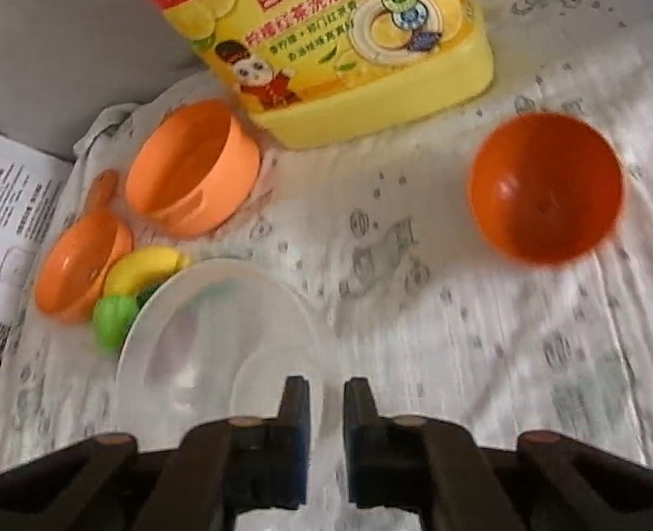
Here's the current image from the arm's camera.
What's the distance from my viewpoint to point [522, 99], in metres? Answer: 0.302 metres
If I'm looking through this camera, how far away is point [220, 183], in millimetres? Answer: 361 millimetres
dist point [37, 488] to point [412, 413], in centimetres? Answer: 19.6 centimetres
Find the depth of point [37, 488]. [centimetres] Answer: 7.8 centimetres
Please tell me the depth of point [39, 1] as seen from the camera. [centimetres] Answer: 45.9 centimetres
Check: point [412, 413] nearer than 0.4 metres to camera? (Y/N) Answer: Y
